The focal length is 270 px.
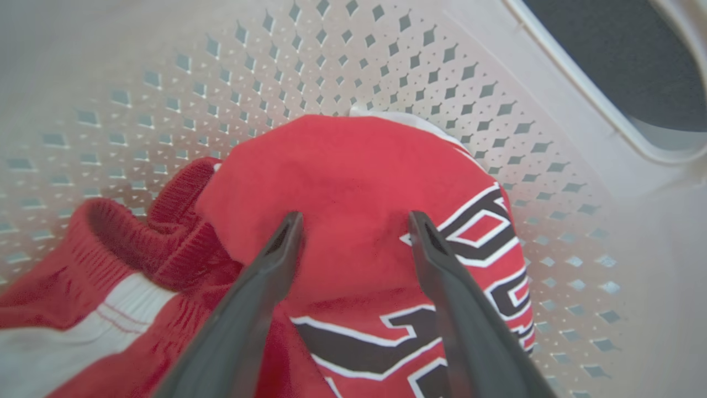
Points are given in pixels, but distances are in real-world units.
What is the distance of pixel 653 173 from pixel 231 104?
203mm

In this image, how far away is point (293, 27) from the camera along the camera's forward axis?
13.0 centimetres

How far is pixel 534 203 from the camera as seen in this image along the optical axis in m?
0.146

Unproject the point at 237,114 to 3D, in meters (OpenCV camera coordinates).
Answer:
(-0.069, -0.056, 0.155)

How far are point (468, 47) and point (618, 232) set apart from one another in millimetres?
112

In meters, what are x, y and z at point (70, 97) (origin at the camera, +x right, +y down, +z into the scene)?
(-0.098, -0.039, 0.085)

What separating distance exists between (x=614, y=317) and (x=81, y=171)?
24.3 cm

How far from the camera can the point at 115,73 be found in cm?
9.2

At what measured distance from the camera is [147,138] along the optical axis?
0.123m

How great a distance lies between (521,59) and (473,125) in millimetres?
38

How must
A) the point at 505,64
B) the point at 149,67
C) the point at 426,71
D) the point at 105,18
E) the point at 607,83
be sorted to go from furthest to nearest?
1. the point at 607,83
2. the point at 426,71
3. the point at 505,64
4. the point at 149,67
5. the point at 105,18

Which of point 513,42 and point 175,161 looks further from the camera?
point 175,161

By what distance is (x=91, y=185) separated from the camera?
0.383 feet

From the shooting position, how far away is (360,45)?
146mm

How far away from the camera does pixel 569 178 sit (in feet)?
0.424

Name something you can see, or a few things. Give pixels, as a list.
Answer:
- lettered garment [354,182]
- ribbed red cuff [181,226]

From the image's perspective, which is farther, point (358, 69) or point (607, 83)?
point (607, 83)

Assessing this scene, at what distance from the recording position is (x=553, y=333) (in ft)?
0.435
